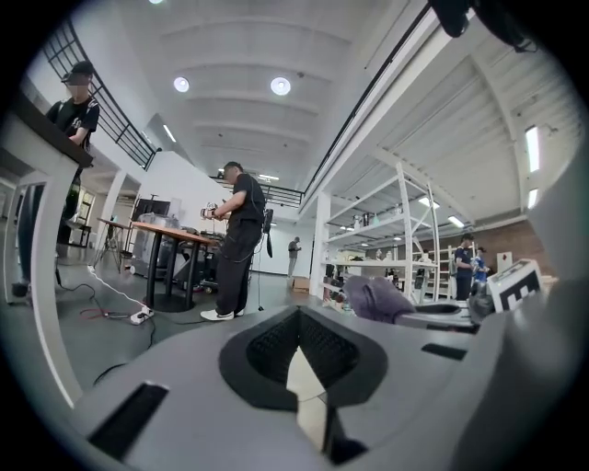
- Give the depth of the spot at 250,189 relative to the camera. Answer in a sentence.
- I'd estimate 125 cm.
- Is it the spot at 211,323 or the spot at 208,212 that's closer to the camera? Answer in a sentence.
- The spot at 211,323 is closer.
- How much more remote from the camera is the spot at 256,149 than the spot at 204,193? Answer in a sentence.
- The gap is 231 cm.
- Can you tell how far the spot at 356,242 is from the camera? Answer in a sentence.
- The spot at 356,242 sits about 247 cm away.
- Kindly provide the distance between the spot at 208,212 and the spot at 211,323. Answer in a sentence.
- That's roughly 102 cm.
